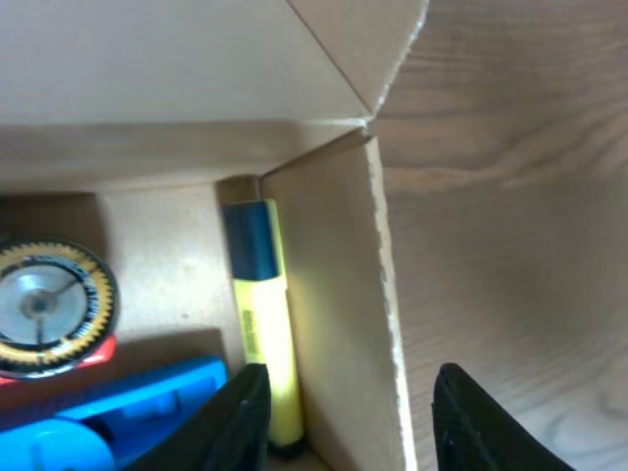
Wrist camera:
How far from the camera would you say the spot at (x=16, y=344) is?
143 mm.
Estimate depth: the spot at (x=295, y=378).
192 mm.
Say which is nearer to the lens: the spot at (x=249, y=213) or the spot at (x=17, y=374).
The spot at (x=17, y=374).
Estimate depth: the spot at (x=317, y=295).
168 mm.
